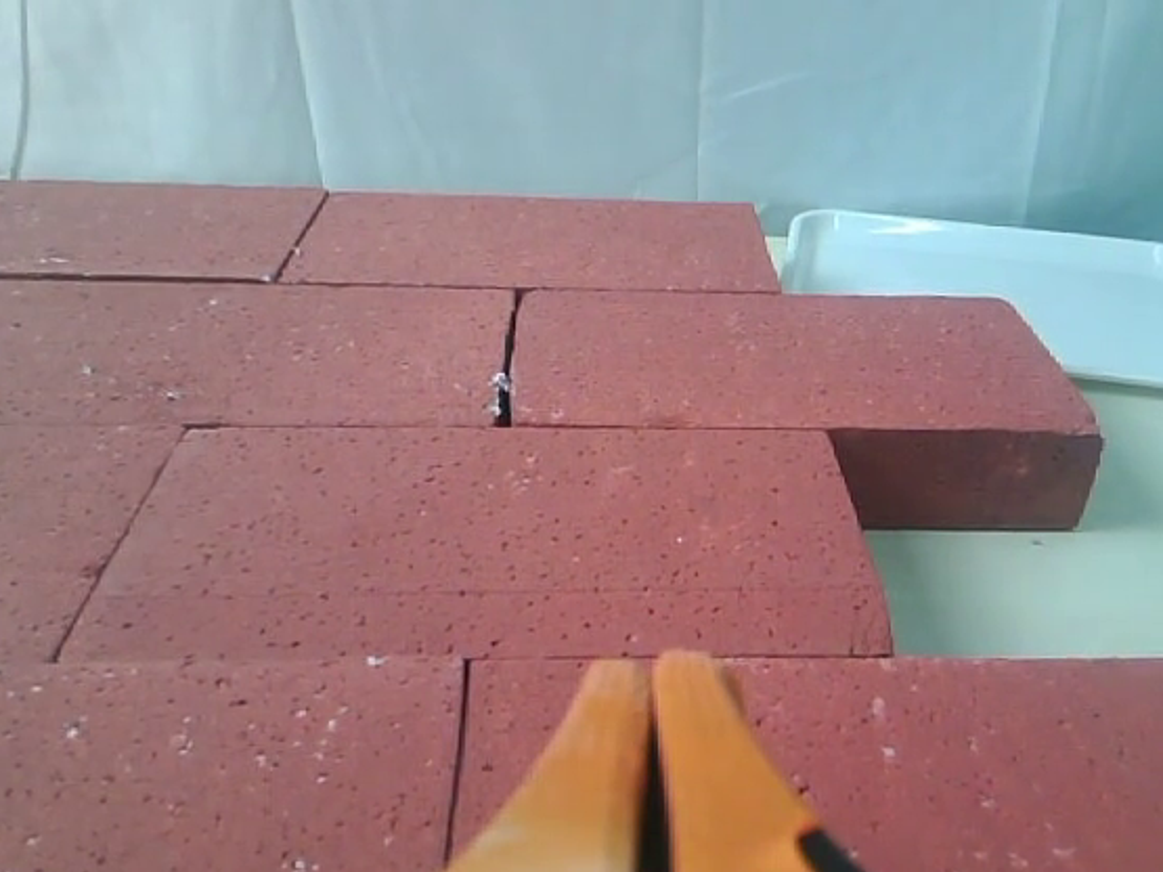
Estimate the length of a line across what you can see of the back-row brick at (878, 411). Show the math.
Real span ~ 22.7 cm
Endpoints: (515, 405), (1091, 416)
Span in the image = sqrt((1091 - 515)**2 + (416 - 405)**2) = 576 px
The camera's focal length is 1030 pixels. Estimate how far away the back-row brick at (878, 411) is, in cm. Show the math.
Distance from the camera = focal length * real span / span in the image = 1030 * 22.7 / 576 = 40.6 cm
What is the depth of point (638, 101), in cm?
66.0
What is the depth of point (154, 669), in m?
0.280
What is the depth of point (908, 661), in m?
0.297
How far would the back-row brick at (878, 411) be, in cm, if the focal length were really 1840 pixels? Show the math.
Distance from the camera = focal length * real span / span in the image = 1840 * 22.7 / 576 = 72.5 cm
